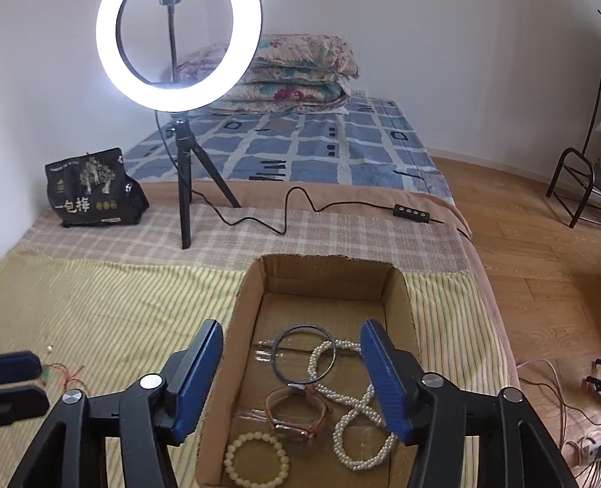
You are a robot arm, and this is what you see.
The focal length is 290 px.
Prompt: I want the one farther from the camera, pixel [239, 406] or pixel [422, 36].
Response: Pixel [422, 36]

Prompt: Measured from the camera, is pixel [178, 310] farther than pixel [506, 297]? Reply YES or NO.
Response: NO

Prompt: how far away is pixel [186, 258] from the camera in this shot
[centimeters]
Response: 41.6 centimetres

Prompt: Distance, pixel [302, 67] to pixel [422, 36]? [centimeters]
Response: 78.7 centimetres

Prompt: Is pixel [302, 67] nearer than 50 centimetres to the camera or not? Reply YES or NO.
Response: NO

